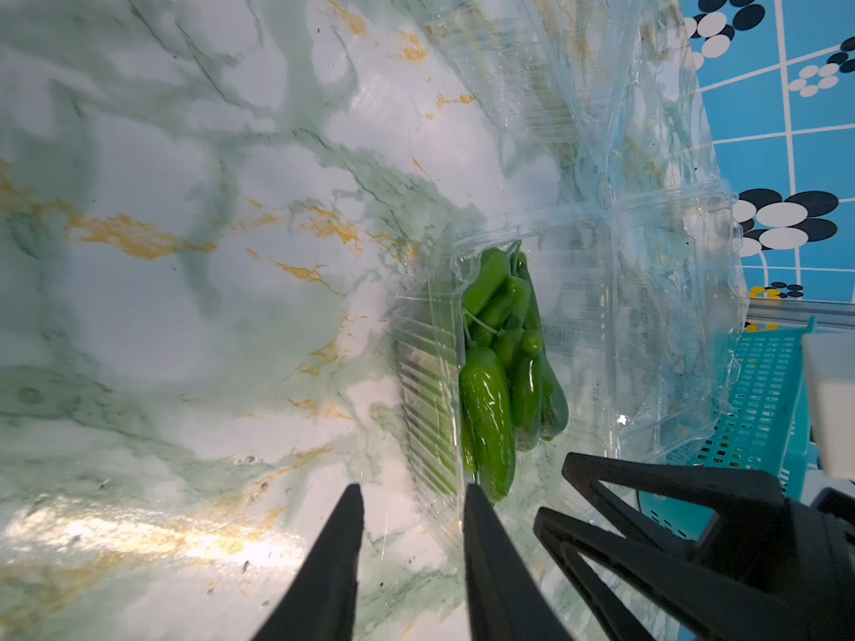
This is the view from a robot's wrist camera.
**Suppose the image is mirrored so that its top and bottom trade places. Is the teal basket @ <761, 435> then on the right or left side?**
right

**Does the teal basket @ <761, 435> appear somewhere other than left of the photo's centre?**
yes

